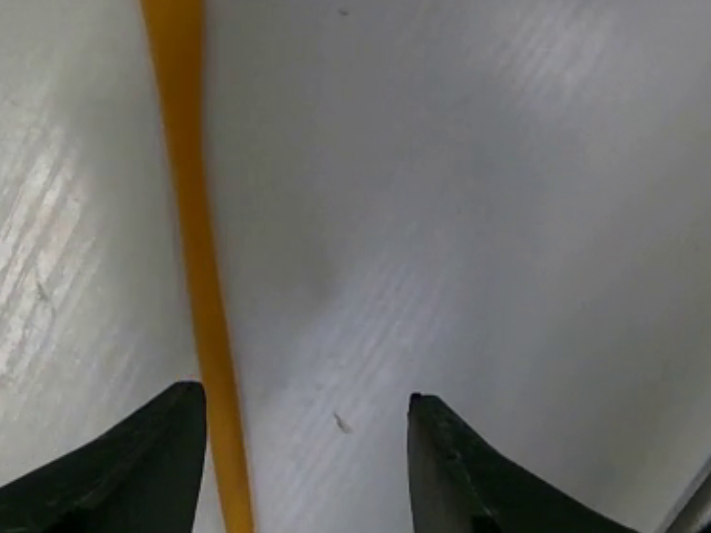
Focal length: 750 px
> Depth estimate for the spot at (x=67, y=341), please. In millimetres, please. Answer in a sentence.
The spot at (x=67, y=341) has a depth from the camera of 172 millimeters.
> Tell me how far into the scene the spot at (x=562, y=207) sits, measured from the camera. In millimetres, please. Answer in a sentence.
The spot at (x=562, y=207) has a depth from the camera of 190 millimeters.
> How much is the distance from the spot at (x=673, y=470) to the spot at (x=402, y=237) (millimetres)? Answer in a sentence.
The estimated distance from the spot at (x=402, y=237) to the spot at (x=673, y=470) is 114 millimeters.
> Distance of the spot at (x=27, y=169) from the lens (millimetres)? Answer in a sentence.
Seen from the camera, the spot at (x=27, y=169) lies at a depth of 160 millimeters.
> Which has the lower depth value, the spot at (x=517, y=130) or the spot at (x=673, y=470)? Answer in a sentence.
When the spot at (x=517, y=130) and the spot at (x=673, y=470) are compared by distance to the camera, the closer is the spot at (x=517, y=130).
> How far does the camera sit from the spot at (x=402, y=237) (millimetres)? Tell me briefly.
The depth of the spot at (x=402, y=237) is 183 millimeters.
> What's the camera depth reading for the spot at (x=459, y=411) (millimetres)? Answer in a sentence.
The distance between the camera and the spot at (x=459, y=411) comes out to 200 millimeters.
